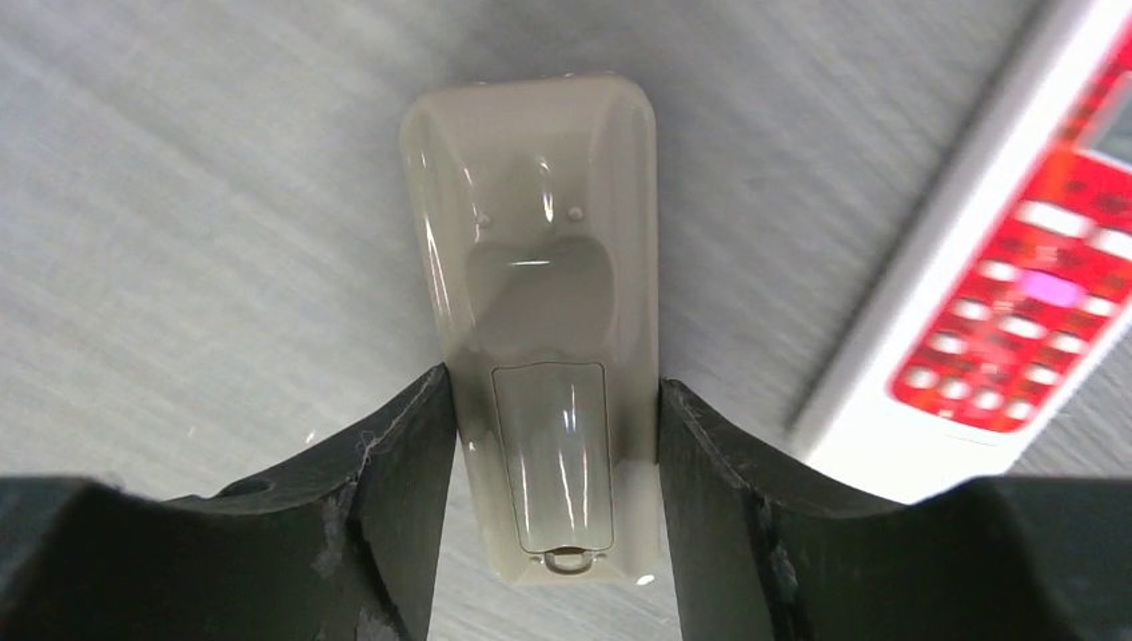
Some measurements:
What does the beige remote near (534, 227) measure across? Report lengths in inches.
That'd be about 1.9 inches.
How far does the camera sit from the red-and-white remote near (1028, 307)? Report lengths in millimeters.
Somewhere near 129 millimeters.
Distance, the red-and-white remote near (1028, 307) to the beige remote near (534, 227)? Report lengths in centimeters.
11.3 centimeters or so.
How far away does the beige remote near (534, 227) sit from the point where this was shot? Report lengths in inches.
I'd say 4.7 inches.
